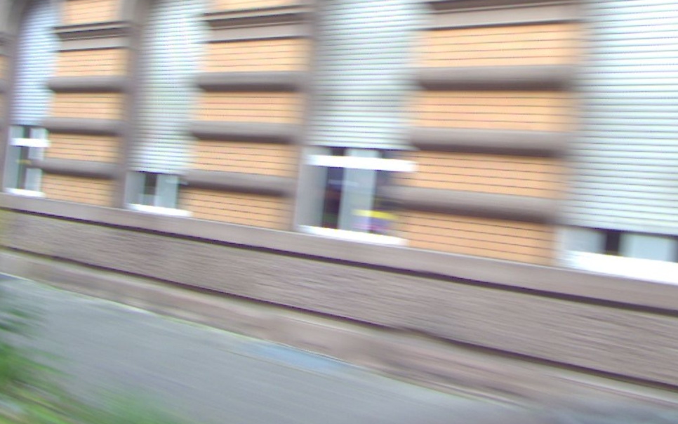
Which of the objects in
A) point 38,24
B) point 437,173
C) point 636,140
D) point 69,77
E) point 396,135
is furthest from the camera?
point 38,24

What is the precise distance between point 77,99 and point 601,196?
762 centimetres

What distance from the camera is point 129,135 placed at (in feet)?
32.9

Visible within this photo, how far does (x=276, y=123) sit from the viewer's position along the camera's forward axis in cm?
805

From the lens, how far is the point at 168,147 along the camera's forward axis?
31.9ft

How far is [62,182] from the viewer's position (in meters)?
10.5

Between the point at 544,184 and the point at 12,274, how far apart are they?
8.39 metres

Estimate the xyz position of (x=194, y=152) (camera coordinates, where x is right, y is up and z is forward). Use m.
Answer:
(-1.77, 0.70, 8.87)

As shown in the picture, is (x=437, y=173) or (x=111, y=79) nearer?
(x=437, y=173)

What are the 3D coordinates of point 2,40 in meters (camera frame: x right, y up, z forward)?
(-5.36, 2.63, 11.88)

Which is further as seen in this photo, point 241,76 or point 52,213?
point 52,213

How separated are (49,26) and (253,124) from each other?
5.30 meters

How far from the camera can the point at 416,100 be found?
6961mm

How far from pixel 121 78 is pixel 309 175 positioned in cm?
340

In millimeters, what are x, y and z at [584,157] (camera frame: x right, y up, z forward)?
(2255, 484, 6206)

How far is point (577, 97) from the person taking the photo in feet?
20.0

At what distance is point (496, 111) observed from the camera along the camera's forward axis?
6418mm

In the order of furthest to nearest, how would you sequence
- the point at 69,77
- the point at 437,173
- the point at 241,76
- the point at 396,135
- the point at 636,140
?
the point at 69,77 > the point at 241,76 > the point at 396,135 > the point at 437,173 > the point at 636,140

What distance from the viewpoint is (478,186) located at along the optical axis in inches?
255

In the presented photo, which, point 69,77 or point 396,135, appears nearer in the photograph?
point 396,135

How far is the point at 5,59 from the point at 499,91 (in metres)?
8.92

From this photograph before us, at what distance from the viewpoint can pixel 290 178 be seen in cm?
799

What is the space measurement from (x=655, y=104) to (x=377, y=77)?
3.01 meters
